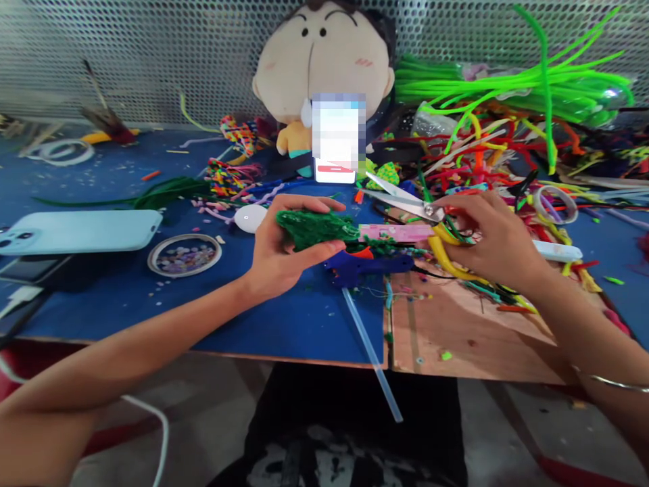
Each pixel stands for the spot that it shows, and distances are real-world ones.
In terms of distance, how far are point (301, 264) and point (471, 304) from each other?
0.748 feet

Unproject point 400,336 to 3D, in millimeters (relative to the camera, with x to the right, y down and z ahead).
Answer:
(83, 135, 229)

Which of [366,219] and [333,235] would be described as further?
[366,219]

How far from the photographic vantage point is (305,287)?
0.876ft

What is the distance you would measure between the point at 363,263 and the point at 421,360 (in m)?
0.145

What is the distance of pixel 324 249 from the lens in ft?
0.539

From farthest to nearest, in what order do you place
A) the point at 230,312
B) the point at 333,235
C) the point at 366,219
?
the point at 366,219, the point at 230,312, the point at 333,235

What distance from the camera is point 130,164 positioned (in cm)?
49.7

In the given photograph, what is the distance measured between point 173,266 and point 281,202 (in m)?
0.233

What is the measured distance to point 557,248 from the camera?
274 millimetres

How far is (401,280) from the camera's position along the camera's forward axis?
275 millimetres

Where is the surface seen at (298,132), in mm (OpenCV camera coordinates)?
(-46, -265, 399)

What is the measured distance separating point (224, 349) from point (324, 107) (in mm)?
432

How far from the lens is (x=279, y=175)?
0.440 m

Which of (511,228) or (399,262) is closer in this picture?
(511,228)

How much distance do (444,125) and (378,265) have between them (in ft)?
1.138

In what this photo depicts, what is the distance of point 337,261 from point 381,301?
0.276ft

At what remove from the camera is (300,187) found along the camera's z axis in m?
0.398

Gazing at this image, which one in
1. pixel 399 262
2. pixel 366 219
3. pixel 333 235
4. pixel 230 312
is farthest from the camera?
pixel 366 219

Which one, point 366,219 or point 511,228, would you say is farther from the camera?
point 366,219

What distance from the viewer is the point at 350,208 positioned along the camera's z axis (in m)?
0.361

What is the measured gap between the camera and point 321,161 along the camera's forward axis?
386 mm

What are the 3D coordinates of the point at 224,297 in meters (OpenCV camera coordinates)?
(-0.087, 0.063, 0.197)
